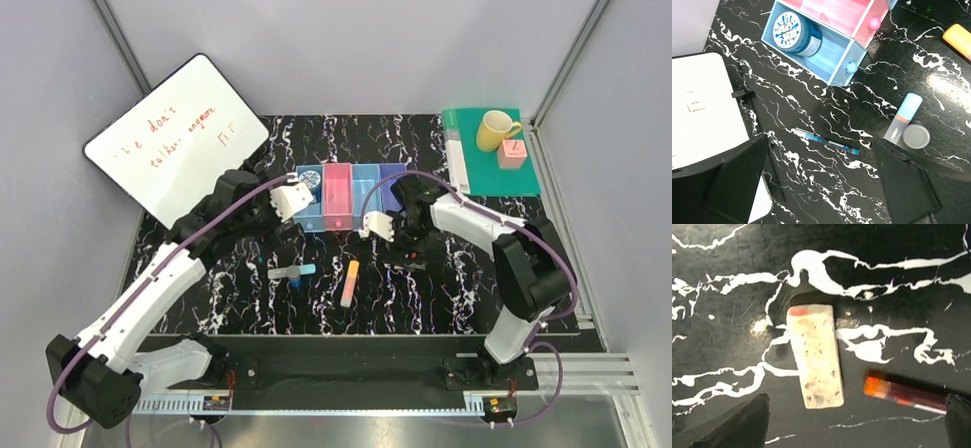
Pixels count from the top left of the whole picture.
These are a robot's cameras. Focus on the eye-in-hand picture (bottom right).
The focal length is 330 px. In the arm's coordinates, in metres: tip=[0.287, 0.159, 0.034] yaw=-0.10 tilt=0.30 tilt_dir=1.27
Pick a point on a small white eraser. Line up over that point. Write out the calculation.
Small white eraser: at (815, 355)
Where the gripper would land: (851, 368)
Error right in the picture ~ -0.018 m
Error up in the picture ~ 0.016 m
Picture right, in the arm's axes = (cos(yaw), sin(yaw)) = (cos(-0.10), sin(-0.10)) = (0.995, -0.100)
Picture up, in the arm's axes = (-sin(yaw), cos(yaw)) = (0.100, 0.995)
Move = error right * picture right + error up * picture up = -0.018 * (0.995, -0.100) + 0.016 * (0.100, 0.995) = (-0.016, 0.018) m
Goal = tip + move = (0.287, 0.159) + (-0.016, 0.018) = (0.271, 0.177) m
Length of the move = sqrt((-0.016)**2 + 0.018**2) = 0.024 m
Lined up before moving (within 0.02 m)? 0.024 >= 0.02, so no
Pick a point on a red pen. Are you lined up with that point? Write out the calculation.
Red pen: at (916, 396)
Where the gripper would land: (851, 368)
Error right in the picture ~ 0.035 m
Error up in the picture ~ -0.016 m
Picture right, in the arm's axes = (cos(yaw), sin(yaw)) = (cos(-0.10), sin(-0.10)) = (0.995, -0.100)
Picture up, in the arm's axes = (-sin(yaw), cos(yaw)) = (0.100, 0.995)
Move = error right * picture right + error up * picture up = 0.035 * (0.995, -0.100) + (-0.016) * (0.100, 0.995) = (0.033, -0.019) m
Goal = tip + move = (0.287, 0.159) + (0.033, -0.019) = (0.320, 0.140) m
Length of the move = sqrt(0.033**2 + (-0.019)**2) = 0.038 m
Lined up (within 0.02 m)? 0.038 >= 0.02, so no
